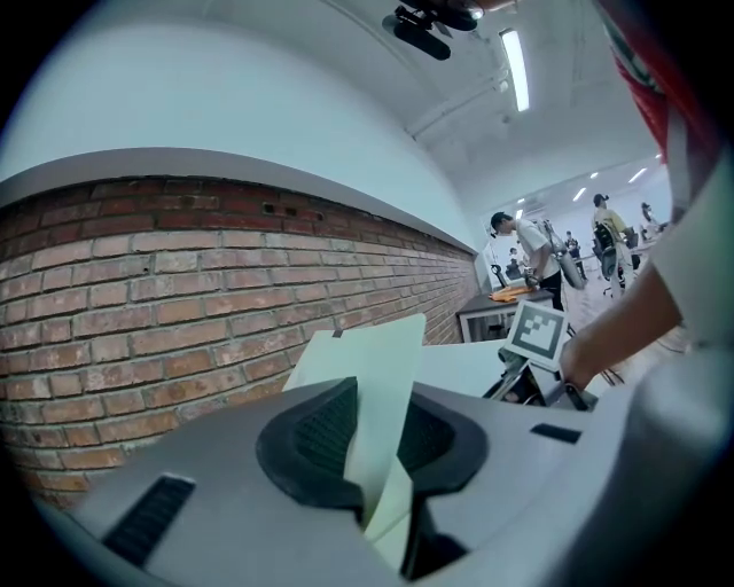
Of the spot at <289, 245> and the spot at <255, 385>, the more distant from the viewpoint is the spot at <289, 245>.
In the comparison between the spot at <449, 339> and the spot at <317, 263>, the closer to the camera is the spot at <317, 263>.
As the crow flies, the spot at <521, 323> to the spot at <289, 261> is 22 in.
